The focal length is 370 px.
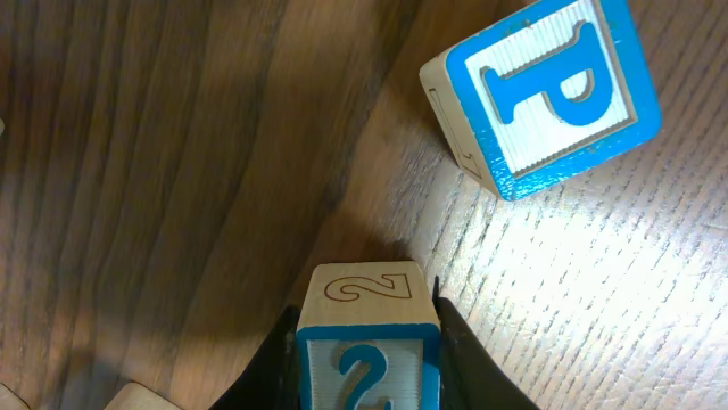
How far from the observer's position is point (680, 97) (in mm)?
90

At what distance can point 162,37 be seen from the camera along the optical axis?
0.293 feet

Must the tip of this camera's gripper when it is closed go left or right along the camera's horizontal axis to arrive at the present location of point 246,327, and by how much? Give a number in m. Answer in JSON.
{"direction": "left", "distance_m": 0.034}

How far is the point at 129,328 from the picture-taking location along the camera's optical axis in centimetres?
11.0

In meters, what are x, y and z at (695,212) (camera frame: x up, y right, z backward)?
(-0.002, 0.089, -0.097)

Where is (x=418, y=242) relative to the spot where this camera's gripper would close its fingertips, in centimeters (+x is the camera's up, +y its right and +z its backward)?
(2.4, 1.6, -0.7)

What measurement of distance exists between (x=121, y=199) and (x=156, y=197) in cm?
1.0

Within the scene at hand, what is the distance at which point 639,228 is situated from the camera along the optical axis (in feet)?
0.32

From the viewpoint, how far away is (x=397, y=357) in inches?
3.11

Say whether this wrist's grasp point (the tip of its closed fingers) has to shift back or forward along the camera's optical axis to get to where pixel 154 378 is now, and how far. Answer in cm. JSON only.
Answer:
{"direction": "forward", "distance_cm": 2.0}

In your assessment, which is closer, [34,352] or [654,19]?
[654,19]

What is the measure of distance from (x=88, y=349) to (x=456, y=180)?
121 mm

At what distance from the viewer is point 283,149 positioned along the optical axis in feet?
0.31

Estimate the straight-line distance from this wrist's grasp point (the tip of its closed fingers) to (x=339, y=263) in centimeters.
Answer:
2.1

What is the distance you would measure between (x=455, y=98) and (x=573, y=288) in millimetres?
73

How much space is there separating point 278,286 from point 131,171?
5.0 cm

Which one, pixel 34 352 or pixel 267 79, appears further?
pixel 34 352

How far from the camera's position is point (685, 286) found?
4.04 inches

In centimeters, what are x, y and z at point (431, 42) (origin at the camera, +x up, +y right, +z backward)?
(3.8, 1.7, -8.8)

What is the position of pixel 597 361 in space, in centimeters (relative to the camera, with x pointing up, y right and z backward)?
(-4.7, 7.1, -11.0)

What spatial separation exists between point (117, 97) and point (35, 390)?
99 millimetres

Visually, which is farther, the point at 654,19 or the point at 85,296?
the point at 85,296

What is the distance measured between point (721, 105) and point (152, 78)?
0.464ft

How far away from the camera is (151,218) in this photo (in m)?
0.10

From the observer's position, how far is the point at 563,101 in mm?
61
